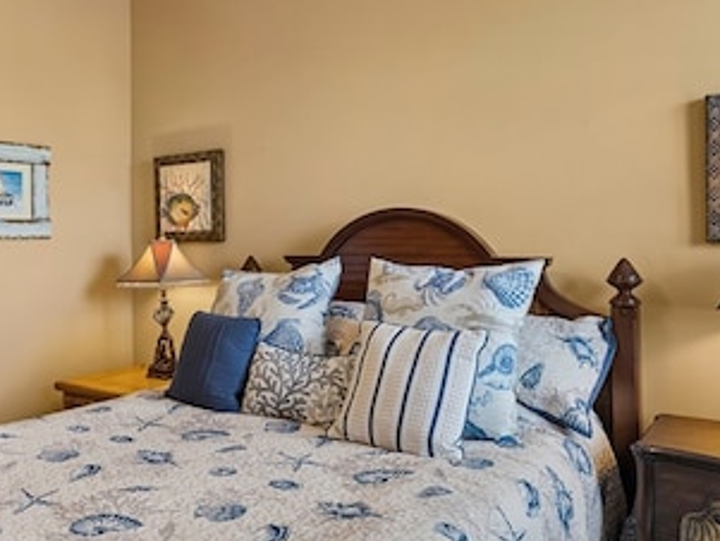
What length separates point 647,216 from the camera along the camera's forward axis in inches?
101

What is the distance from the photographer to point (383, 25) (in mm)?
2997

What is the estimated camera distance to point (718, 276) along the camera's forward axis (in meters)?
2.48

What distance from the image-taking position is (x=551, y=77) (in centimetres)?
269

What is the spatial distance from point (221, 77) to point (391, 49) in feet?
3.09

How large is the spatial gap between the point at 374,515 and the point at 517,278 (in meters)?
1.07

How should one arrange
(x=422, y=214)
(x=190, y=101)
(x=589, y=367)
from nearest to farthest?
(x=589, y=367) → (x=422, y=214) → (x=190, y=101)

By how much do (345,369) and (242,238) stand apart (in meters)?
1.25

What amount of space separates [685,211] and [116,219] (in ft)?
8.77

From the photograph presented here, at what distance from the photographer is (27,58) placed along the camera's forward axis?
10.3ft

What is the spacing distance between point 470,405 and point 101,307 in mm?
2286

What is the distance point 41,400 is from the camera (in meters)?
3.29

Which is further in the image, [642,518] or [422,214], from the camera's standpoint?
[422,214]

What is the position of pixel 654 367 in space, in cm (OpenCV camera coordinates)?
(95, 32, 258)

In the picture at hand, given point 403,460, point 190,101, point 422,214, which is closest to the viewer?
point 403,460

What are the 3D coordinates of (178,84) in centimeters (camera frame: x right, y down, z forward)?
(-98, -100, 358)

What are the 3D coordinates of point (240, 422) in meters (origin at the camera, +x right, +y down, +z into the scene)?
(-0.41, 0.50, 2.32)

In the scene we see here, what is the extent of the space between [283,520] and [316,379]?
863mm

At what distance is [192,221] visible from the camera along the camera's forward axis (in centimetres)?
353

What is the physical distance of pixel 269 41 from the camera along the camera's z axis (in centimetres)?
329

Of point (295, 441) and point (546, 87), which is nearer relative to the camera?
point (295, 441)

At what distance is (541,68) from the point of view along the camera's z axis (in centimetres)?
270

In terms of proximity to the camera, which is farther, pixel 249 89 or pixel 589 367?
pixel 249 89
